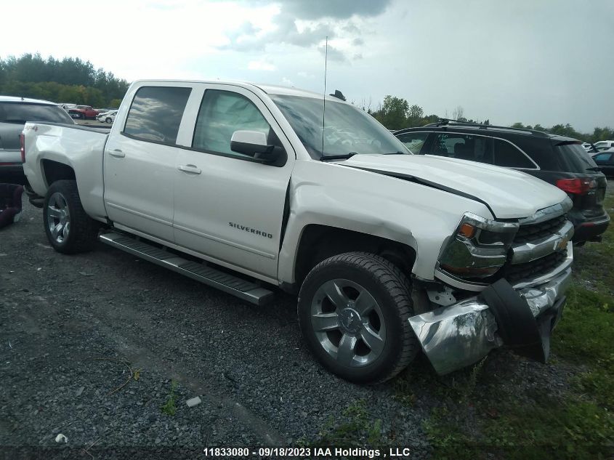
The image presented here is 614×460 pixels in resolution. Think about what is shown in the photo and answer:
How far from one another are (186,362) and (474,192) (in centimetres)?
218

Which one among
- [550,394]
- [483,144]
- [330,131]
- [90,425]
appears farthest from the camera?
[483,144]

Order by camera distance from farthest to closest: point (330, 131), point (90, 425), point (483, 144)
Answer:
point (483, 144) → point (330, 131) → point (90, 425)

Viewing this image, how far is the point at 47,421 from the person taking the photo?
8.41 ft

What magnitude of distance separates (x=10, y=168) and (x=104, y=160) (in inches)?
158

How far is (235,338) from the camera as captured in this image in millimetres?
3639

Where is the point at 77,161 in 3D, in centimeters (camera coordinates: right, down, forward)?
(-239, -71, 494)

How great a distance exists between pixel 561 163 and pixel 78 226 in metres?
5.65

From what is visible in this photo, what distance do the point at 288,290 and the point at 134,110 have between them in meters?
2.51

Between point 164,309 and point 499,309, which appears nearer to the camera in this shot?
point 499,309

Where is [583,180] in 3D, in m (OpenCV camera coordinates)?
(3.30, -0.59, 5.66)

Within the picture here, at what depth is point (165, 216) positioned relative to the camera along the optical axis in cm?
415

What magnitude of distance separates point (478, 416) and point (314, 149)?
6.79ft

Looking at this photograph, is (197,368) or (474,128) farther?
(474,128)

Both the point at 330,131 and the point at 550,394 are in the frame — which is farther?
the point at 330,131

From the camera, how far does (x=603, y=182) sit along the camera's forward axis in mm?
5922

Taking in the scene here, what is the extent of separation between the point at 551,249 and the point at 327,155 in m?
1.66

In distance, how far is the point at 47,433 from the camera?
8.11 feet

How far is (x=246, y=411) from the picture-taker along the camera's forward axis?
9.06 feet

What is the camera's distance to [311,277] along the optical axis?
10.4 ft

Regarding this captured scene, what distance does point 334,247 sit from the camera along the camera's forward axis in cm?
342

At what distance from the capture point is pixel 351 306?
119 inches

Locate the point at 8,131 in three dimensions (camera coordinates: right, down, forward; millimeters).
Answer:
(-4809, -1580, 7656)
